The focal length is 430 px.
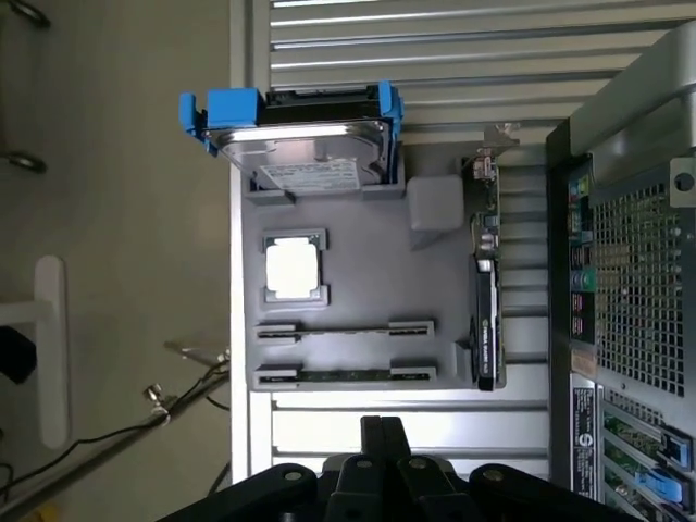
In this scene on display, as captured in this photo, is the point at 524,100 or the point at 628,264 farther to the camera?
the point at 524,100

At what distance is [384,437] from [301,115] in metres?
0.16

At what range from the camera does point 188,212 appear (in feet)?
4.23

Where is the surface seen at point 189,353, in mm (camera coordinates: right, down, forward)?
(-465, 260, 1260)

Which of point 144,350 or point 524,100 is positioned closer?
point 524,100

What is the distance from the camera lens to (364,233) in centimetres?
36.3

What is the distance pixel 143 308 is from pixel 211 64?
30.42 inches

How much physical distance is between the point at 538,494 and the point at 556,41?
0.39 m

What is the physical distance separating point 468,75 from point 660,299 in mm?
242

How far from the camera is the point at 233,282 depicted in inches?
14.86

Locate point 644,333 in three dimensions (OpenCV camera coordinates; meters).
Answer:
(0.172, 0.039, 0.245)

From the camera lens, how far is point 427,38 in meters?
0.38

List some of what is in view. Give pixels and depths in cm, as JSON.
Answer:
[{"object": "computer case", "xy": [641, 272], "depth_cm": 24.6}, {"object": "slatted metal table", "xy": [414, 48], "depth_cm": 37.6}, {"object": "hard drive", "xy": [310, 159], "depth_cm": 26.3}, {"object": "grey parts tray", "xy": [435, 201], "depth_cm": 22.3}, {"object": "square processor chip", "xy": [295, 270], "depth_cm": 35.3}, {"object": "ram", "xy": [346, 375], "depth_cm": 35.1}]

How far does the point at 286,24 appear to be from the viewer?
387 mm

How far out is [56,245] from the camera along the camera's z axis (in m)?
1.33

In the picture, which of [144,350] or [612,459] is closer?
[612,459]

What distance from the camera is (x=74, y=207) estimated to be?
1332 mm

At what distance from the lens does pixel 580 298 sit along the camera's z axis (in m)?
0.32
